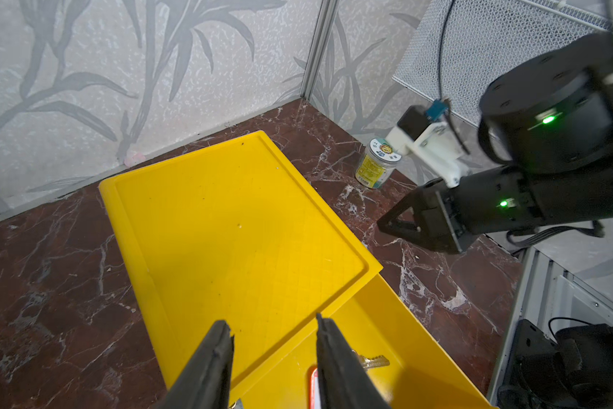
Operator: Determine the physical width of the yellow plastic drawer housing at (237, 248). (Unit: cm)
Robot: Maybe 18.7 cm.
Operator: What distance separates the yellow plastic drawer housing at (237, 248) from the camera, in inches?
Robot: It's roughly 8.4 in from the lens.
